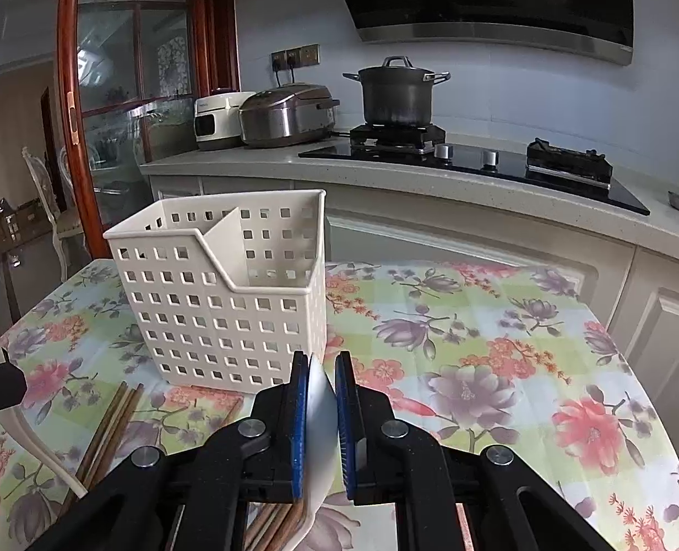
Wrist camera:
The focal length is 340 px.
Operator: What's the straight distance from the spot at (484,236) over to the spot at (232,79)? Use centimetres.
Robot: 143.2 cm
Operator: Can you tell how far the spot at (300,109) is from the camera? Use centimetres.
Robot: Maybe 100.6 cm.
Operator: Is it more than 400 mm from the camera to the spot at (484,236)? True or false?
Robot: True.
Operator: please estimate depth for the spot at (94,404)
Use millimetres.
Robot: Maybe 236 mm.
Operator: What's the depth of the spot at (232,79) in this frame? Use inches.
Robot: About 55.1 in from the camera.
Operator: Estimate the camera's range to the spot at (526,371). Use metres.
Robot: 0.276 m, roughly.
